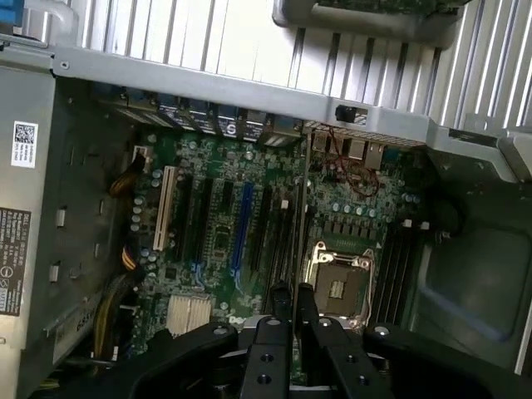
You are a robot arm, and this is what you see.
- Is pixel (496, 175) nearer to the camera than the silver heat sink at (189, 313), or the other way round?
- Pixel (496, 175).
- Is pixel (388, 137) nearer to the camera than the motherboard at (216, 167), or the other way round?
- Pixel (388, 137).
- Is the socket at (339, 287) nearer to the camera than pixel (527, 291), or the other way round?
- Pixel (527, 291).
- Is pixel (92, 237) nearer to the camera than pixel (505, 79), or the other way round?
- Pixel (92, 237).
- For the log: distance between pixel (496, 175) and the socket at (339, 287) in millimetres?
- 194 millimeters.
- What's the depth to pixel (136, 14) in millimetres?
- 334 millimeters.
- Please tell me the depth of pixel (345, 96) as seen from the camera. Use millimetres.
- 364 millimeters.
- I want to know how far the silver heat sink at (189, 313) is from pixel (345, 96). Use millimetres.
- 292 millimeters.
